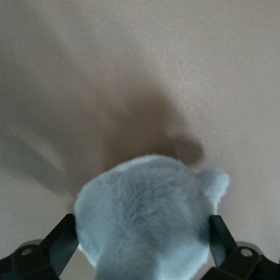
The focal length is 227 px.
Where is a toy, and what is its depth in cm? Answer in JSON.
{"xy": [145, 210], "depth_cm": 12.0}
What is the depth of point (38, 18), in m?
0.113
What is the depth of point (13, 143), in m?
0.142
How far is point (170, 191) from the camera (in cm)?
12.9
